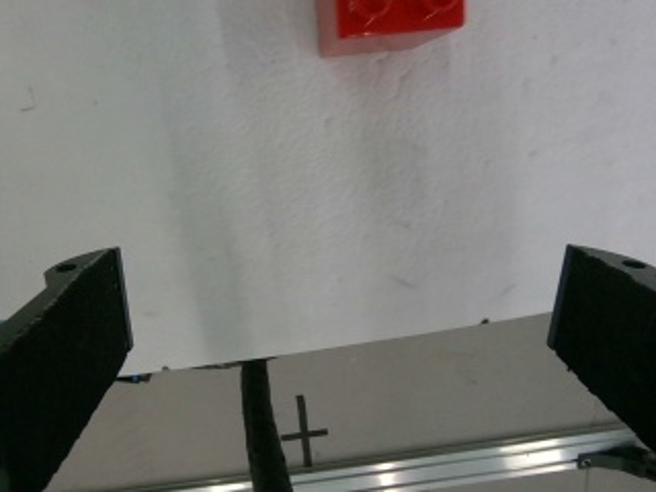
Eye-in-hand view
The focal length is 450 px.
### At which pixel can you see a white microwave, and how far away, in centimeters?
I don't see any white microwave in this image.

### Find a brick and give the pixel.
<390, 23>

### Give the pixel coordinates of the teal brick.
No teal brick in view, so I can't say.

